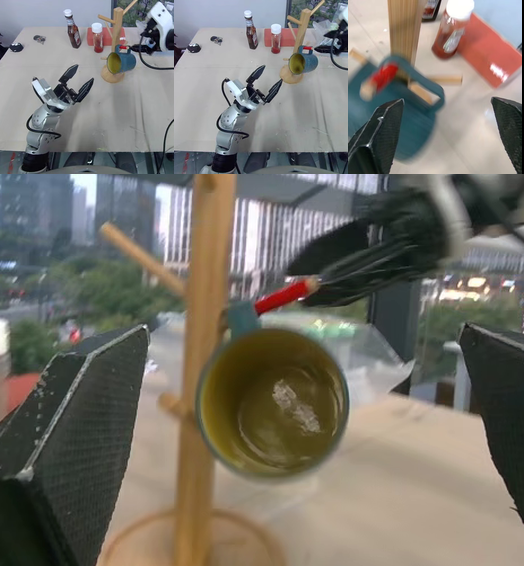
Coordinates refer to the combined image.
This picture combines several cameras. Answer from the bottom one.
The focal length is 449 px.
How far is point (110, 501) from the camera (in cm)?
7.7
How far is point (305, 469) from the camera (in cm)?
22.9
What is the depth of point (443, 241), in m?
0.27
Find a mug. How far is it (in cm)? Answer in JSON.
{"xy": [274, 401], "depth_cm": 26.7}
